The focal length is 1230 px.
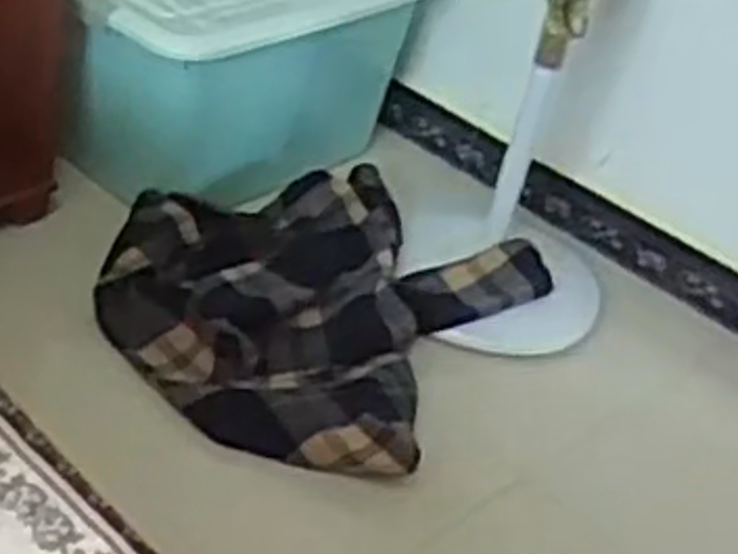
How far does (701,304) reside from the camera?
2.16m

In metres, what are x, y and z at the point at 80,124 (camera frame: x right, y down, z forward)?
(-0.472, -0.249, 1.963)

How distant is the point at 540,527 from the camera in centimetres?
179.9

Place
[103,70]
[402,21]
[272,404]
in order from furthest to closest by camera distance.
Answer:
1. [402,21]
2. [103,70]
3. [272,404]

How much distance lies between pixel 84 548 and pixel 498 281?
3.950ft

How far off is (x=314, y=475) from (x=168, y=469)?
205 mm

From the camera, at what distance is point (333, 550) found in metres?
1.71

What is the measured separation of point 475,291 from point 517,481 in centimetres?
31.8

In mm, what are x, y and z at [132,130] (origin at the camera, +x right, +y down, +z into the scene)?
(-394, -243, 2011)

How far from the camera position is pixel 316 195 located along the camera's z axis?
2.11m

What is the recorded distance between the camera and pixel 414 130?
237.5 centimetres

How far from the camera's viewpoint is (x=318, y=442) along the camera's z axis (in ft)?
5.52

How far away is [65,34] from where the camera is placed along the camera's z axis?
72.44 inches

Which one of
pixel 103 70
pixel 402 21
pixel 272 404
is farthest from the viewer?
pixel 402 21

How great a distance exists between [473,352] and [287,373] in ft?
1.02

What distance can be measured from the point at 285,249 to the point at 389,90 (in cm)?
49.1

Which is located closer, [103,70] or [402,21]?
[103,70]

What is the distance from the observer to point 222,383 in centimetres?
178.2

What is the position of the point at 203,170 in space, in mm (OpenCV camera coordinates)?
(-292, -187, 2134)

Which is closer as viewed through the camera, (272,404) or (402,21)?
(272,404)

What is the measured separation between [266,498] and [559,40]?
0.79 meters

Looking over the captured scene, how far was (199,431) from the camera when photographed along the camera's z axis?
174.3 cm
